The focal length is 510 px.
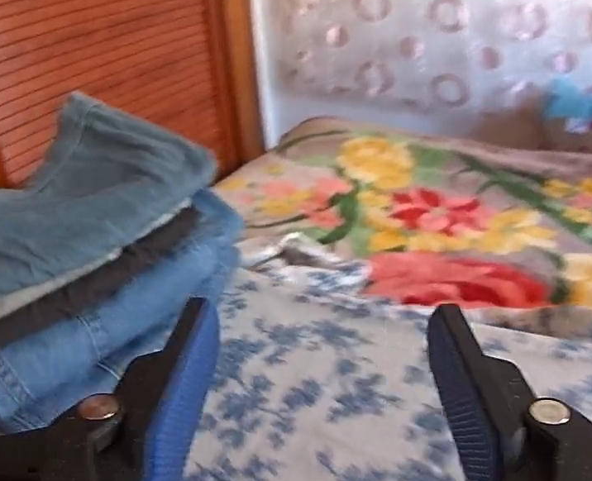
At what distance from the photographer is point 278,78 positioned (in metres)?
2.314

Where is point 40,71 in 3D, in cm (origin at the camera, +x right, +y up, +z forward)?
(-48.7, 30.3, 83.5)

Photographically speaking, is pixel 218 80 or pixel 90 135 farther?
pixel 218 80

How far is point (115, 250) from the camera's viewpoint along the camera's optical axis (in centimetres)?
33.1

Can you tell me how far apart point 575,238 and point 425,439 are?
80.1 cm

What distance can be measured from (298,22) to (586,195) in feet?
5.011

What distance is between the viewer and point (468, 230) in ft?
3.330

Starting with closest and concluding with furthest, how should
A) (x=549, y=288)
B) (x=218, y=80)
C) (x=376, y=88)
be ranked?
1. (x=549, y=288)
2. (x=218, y=80)
3. (x=376, y=88)

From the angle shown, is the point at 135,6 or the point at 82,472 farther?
the point at 135,6

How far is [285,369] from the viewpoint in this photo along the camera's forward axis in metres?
0.389

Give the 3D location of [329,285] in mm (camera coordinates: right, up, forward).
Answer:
(49, -67, 753)

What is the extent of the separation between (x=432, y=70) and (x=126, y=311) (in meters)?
1.872

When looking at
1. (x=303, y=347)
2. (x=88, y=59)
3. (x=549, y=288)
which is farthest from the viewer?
(x=88, y=59)

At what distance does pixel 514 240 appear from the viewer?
966mm

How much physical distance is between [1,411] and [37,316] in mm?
72

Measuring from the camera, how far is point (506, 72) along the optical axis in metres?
1.785

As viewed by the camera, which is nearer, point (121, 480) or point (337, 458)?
point (121, 480)

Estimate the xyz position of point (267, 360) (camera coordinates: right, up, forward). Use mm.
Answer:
(-23, -96, 400)

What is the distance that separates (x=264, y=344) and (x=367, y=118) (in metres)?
1.913

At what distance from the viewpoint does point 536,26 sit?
1.636 metres

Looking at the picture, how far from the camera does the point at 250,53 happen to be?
217.6 cm

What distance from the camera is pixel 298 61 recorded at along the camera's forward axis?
2.212 meters

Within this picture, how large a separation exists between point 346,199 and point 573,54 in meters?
1.208
